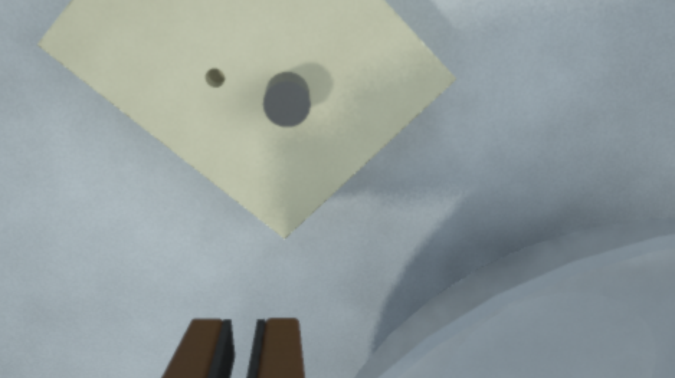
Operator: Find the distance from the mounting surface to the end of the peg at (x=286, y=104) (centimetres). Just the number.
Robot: 0.9
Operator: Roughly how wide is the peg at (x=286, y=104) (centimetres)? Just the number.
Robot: 0.9
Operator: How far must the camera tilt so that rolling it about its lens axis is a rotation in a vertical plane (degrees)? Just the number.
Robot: 63
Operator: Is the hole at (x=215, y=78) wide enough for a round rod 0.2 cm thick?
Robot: Yes.
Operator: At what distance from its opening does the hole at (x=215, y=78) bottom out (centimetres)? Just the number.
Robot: 0.4
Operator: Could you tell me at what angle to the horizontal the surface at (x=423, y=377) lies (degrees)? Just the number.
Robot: 8
